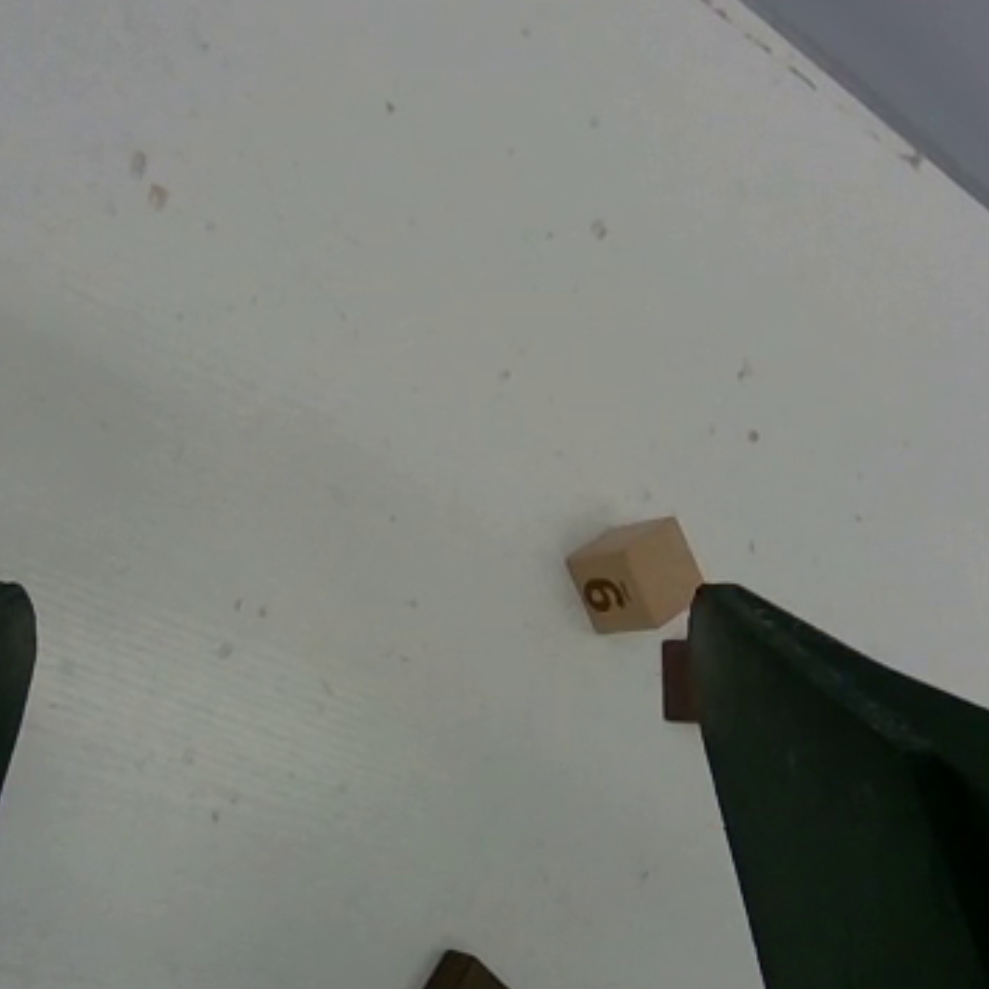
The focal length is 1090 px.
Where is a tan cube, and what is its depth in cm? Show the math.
Position in the image: (635, 576)
Endpoints: (581, 601), (692, 554)
Size in pixels = √((692 − 581)² + (601 − 554)²) = 121 px
Real size ≈ 4.1 cm
Distance = focal length × real size / size in pixels = 1090 × 4.1 / 121 = 36.9 cm
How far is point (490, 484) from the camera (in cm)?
37.4
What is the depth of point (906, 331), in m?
0.528
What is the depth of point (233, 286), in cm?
33.6
